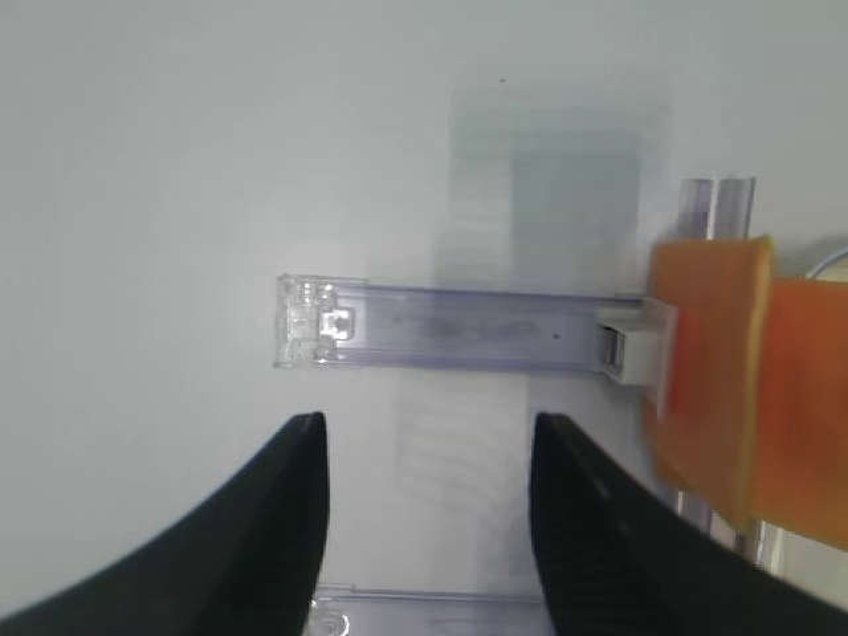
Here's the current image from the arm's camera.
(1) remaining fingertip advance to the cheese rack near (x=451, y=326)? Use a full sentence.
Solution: Along the gripper's pointing direction, the cheese rack near (x=451, y=326) lies ahead of the fingertips by 15.1 centimeters.
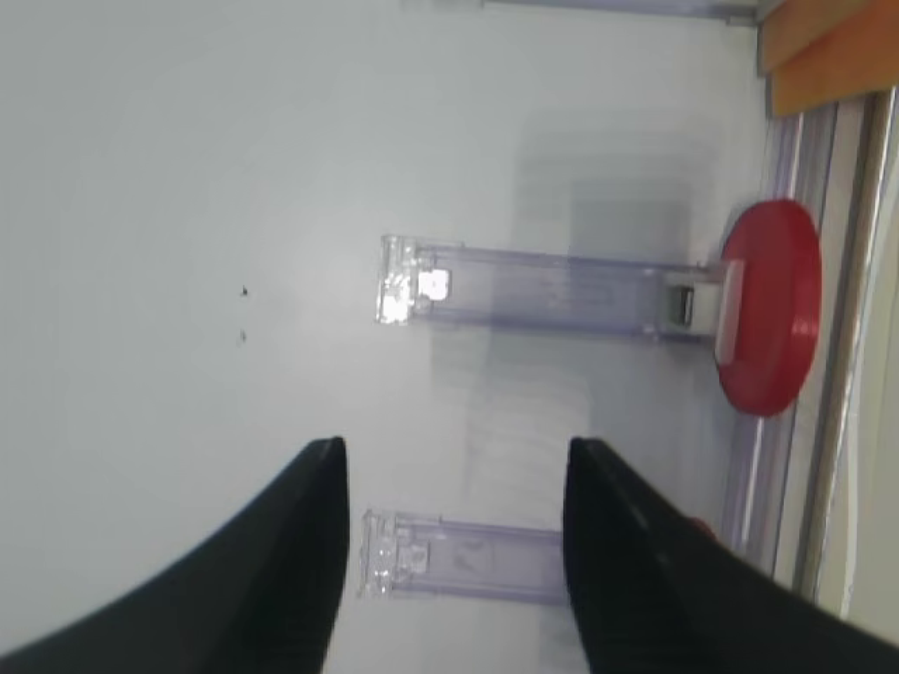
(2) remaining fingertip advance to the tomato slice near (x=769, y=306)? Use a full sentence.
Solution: Along the gripper's pointing direction, the tomato slice near (x=769, y=306) lies ahead of the fingertips by 12.8 centimeters.
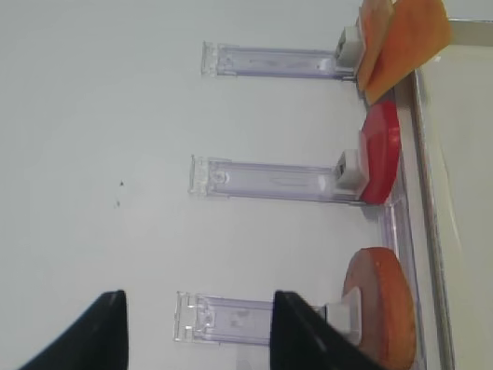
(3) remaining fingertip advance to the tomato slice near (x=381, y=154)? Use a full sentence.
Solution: Along the gripper's pointing direction, the tomato slice near (x=381, y=154) lies ahead of the fingertips by 22.8 centimeters.
